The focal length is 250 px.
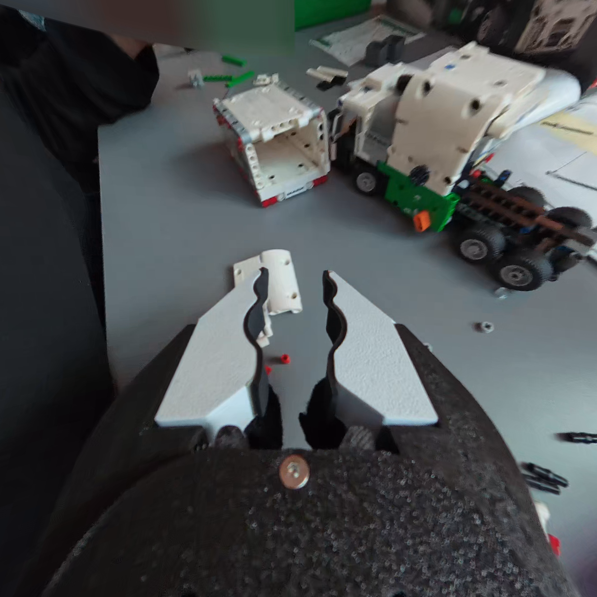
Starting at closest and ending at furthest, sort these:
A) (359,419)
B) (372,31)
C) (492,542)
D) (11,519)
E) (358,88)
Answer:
(492,542) < (359,419) < (11,519) < (358,88) < (372,31)

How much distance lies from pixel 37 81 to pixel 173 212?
0.864 ft

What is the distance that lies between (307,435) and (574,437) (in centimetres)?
15.1

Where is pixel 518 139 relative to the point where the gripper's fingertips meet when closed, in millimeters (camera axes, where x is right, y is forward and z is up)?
(221, 98, 143)

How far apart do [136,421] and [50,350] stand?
17.2 centimetres

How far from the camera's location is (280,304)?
0.19m

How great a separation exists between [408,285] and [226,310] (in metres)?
0.15

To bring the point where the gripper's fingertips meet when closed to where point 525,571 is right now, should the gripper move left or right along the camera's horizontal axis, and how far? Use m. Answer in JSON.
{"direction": "right", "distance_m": 0.036}

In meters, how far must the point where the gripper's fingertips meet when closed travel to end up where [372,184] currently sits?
0.14

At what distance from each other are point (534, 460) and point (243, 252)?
0.24 m

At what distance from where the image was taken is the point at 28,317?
0.501ft

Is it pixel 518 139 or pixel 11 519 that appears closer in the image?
pixel 11 519

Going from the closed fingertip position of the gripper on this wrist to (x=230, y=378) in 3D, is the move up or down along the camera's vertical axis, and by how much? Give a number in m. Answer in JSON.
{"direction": "down", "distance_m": 0.039}

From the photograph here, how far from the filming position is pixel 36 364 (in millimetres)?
163

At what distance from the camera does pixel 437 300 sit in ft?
0.62

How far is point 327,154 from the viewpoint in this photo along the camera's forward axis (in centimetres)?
22.9

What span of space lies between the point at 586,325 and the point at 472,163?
0.447ft

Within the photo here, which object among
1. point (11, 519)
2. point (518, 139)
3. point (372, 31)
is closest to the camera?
point (11, 519)

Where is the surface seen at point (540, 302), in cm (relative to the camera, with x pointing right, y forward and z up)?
(17.6, 18.3, -0.3)

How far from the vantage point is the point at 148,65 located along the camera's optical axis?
32.1 centimetres

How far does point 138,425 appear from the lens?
0.201 ft

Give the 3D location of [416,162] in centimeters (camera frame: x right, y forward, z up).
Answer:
(8.5, 18.1, 9.8)

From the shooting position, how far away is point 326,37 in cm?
41.7

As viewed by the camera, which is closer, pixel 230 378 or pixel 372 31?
pixel 230 378

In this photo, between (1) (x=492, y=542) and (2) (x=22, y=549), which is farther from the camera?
(2) (x=22, y=549)

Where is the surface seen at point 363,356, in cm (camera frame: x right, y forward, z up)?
(2.1, 8.0, -1.9)

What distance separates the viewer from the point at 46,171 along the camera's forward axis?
22.5cm
